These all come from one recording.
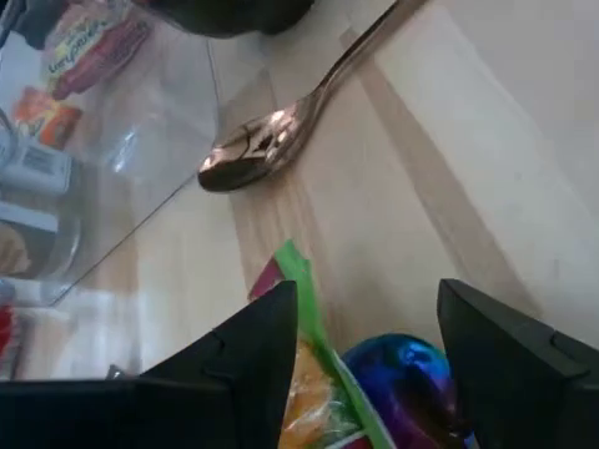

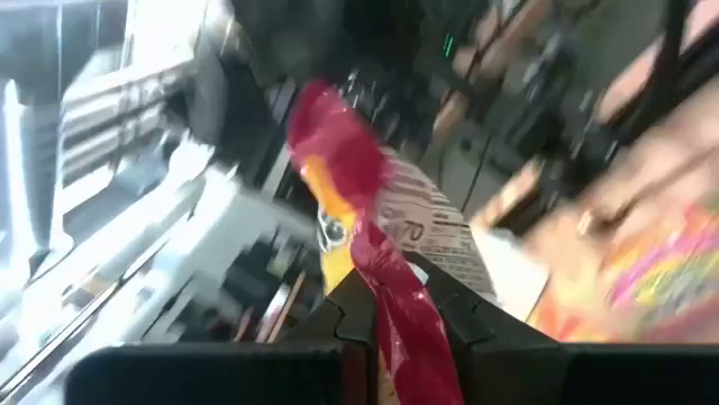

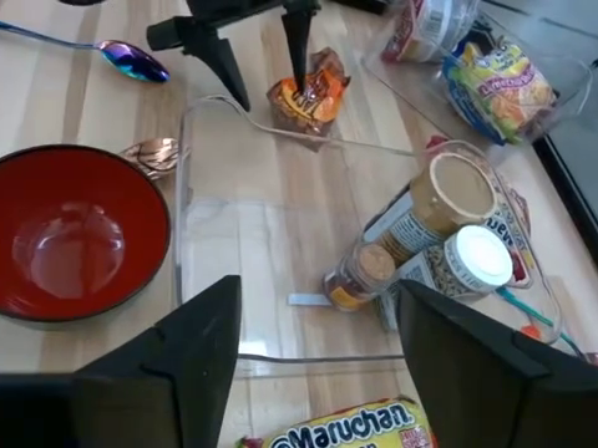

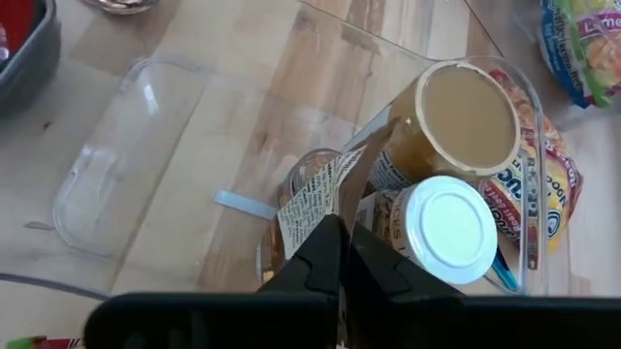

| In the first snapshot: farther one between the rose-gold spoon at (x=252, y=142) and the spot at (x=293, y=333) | the rose-gold spoon at (x=252, y=142) |
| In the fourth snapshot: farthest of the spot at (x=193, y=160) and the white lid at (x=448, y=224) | the spot at (x=193, y=160) |
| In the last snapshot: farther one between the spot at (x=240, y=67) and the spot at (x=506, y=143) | the spot at (x=240, y=67) |
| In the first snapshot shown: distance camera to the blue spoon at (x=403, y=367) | 4 in |
